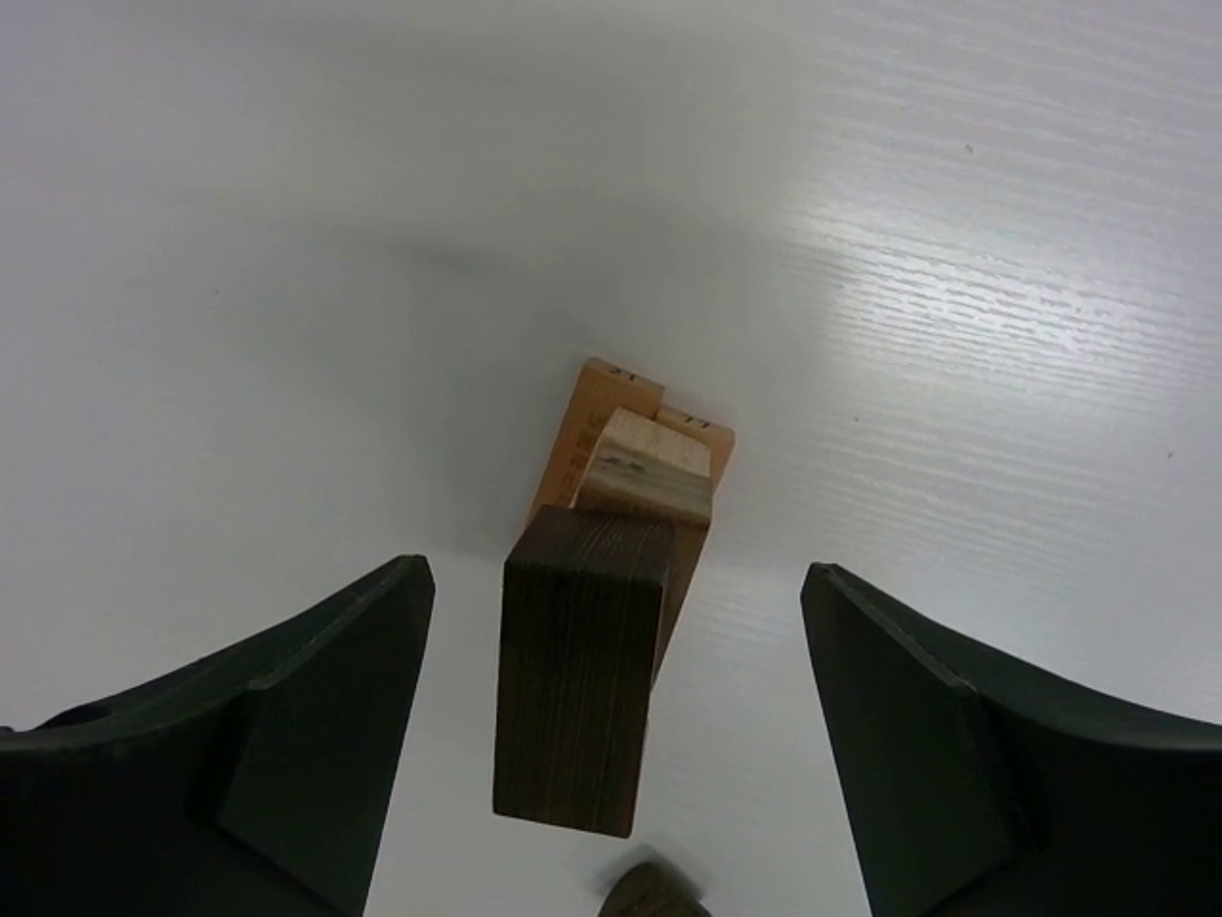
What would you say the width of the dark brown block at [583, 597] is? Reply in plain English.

About 2.9 cm.

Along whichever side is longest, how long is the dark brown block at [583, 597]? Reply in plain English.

Approximately 6.4 cm.

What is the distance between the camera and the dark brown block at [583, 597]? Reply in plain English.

Maybe 13.7 cm.

